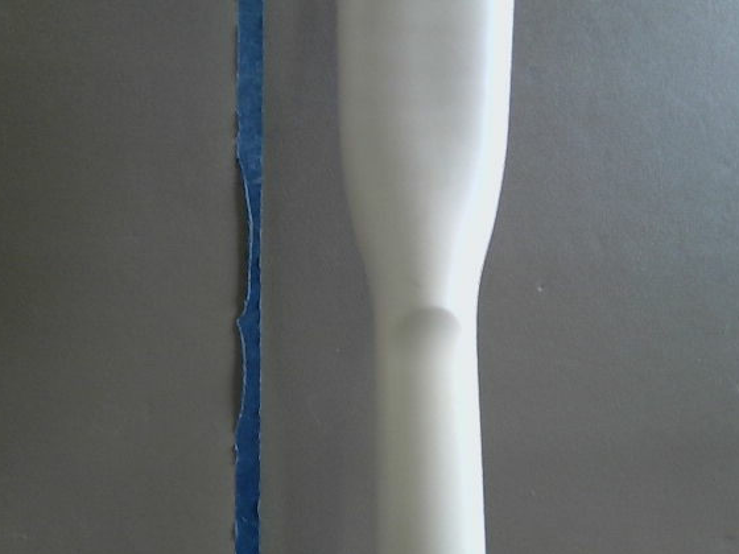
Find how much deeper point (x=586, y=243) is than point (x=425, y=533) in this image. (in centimeters) Digits only. Answer: 14.9
